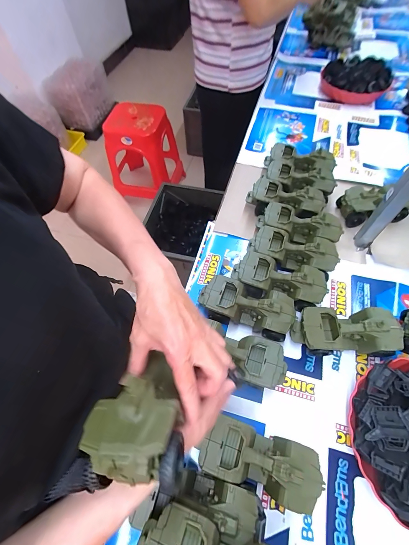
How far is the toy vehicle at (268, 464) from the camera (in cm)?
39.2
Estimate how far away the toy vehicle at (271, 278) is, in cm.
54.1
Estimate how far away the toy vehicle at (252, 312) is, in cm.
51.6
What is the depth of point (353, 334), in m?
0.448
